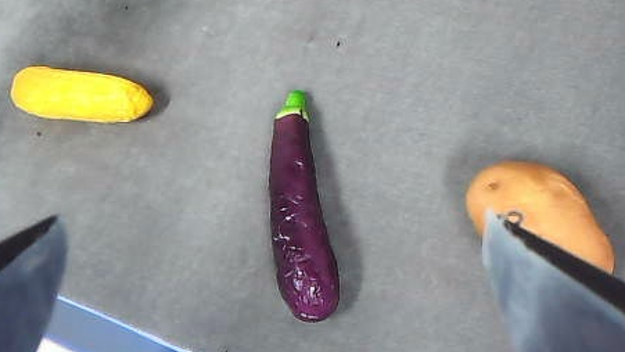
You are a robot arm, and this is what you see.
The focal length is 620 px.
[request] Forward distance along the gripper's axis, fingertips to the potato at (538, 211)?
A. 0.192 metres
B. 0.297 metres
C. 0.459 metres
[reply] A
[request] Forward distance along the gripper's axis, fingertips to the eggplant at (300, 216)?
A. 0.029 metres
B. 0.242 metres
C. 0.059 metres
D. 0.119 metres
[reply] B
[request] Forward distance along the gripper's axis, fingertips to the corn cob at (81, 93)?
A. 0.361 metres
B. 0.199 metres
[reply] A
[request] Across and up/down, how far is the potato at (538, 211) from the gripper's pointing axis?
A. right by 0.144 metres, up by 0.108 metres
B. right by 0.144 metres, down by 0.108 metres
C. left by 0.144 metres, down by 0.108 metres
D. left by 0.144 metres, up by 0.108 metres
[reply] B
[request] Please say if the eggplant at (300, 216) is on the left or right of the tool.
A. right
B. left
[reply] A
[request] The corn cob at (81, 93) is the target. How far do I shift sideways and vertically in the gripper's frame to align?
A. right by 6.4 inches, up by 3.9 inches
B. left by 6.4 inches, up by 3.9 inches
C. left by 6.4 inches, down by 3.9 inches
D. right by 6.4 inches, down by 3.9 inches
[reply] C
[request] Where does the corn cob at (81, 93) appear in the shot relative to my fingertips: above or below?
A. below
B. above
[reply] B
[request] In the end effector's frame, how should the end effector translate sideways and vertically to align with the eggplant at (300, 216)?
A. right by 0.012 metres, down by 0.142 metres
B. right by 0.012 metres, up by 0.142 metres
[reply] A
